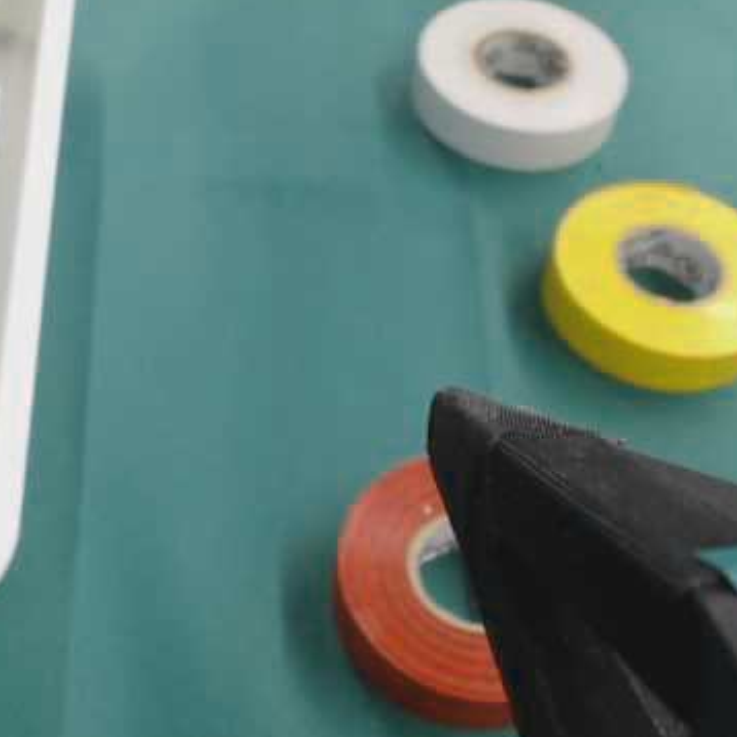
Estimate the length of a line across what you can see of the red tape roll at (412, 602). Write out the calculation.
Actual size ≈ 6.4 cm
Edges: (365, 490), (443, 722)
Size in pixels = √((443 − 365)² + (722 − 490)²) = 245 px
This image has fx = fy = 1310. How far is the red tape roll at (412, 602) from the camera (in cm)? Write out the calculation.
Depth = focal length × actual size / size in pixels = 1310 × 6.4 / 245 = 34.2 cm
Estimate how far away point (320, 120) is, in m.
0.48
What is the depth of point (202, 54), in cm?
49.6
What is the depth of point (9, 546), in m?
0.32
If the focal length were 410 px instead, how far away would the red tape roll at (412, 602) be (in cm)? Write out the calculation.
Depth = focal length × actual size / size in pixels = 410 × 6.4 / 245 = 10.7 cm
